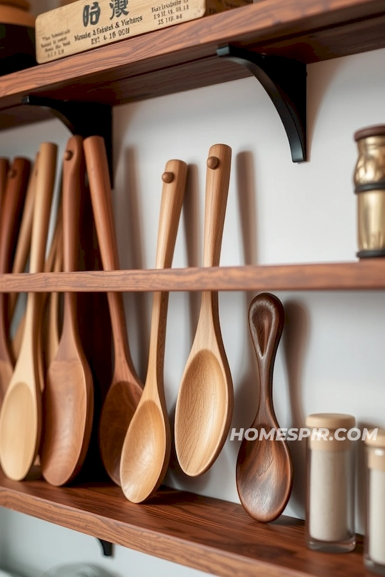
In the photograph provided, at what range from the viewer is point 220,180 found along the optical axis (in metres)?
0.82

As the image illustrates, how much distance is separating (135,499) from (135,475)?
0.03 meters

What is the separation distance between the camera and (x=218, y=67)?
0.83 meters

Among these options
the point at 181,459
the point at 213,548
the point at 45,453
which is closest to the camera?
the point at 213,548

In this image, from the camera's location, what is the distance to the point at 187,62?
31.9 inches

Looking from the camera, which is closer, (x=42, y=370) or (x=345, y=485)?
(x=345, y=485)

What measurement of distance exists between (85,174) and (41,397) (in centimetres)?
35

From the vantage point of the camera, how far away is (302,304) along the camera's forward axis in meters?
0.82

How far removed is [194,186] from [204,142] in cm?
6

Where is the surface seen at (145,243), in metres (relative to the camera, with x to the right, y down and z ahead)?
(-0.07, -0.07, 1.00)

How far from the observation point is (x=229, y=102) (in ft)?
2.94

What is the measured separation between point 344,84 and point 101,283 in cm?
36

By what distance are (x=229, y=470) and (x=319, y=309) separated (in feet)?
0.83

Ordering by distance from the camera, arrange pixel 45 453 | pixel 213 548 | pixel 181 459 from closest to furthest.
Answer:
pixel 213 548 < pixel 181 459 < pixel 45 453

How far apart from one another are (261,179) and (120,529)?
45 centimetres

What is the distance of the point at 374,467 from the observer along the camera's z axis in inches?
26.3

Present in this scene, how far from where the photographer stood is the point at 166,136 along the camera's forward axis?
38.4 inches

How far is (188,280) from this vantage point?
72cm

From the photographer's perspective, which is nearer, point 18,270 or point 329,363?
point 329,363

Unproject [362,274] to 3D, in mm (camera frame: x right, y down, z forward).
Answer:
(142, -12, 575)

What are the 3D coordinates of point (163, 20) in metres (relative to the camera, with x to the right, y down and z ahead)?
(-0.03, -0.30, 0.76)

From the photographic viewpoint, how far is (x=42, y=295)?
41.4 inches

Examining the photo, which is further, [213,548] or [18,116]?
[18,116]
